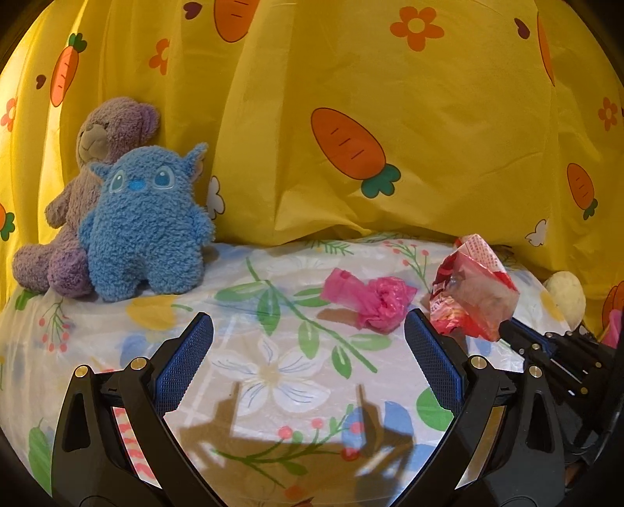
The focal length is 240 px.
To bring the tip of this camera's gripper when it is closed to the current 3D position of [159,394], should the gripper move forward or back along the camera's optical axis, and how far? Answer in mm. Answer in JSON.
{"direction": "back", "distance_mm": 74}

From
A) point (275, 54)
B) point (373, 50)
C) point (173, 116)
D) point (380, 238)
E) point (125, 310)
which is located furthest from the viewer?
point (380, 238)

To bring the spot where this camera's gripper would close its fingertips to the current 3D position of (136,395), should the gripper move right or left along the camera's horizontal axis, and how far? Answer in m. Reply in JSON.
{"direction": "left", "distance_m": 0.053}

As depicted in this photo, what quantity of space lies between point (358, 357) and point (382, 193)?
0.250 m

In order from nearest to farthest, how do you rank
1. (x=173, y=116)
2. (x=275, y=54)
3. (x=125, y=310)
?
1. (x=275, y=54)
2. (x=125, y=310)
3. (x=173, y=116)

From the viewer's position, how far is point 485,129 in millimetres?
217

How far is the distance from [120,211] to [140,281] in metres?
0.095

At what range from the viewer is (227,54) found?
0.233m

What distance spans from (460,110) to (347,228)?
9.91 inches

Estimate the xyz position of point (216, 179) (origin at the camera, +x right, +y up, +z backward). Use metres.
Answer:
(-0.122, 0.092, -0.288)

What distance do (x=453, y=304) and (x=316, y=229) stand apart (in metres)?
0.214

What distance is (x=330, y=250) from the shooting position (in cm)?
34.1

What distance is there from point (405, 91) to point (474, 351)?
1.134ft

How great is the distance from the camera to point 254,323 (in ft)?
0.778

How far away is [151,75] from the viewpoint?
0.285m

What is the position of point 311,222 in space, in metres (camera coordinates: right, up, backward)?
(0.004, 0.036, -0.328)

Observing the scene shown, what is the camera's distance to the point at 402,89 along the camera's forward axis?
0.851 ft

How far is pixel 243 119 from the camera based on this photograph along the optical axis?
0.227 meters

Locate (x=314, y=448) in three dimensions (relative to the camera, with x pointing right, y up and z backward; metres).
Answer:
(0.005, -0.152, -0.133)

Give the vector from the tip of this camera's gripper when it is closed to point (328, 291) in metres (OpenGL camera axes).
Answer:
(0.019, -0.008, -0.102)

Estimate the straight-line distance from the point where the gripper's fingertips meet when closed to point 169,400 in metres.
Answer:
0.087

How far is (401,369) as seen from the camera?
0.647ft

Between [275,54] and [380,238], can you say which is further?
[380,238]

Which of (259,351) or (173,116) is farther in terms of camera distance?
(173,116)

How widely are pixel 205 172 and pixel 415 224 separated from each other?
1.084 feet

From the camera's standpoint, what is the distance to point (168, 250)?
9.63 inches

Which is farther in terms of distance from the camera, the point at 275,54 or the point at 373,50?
the point at 373,50
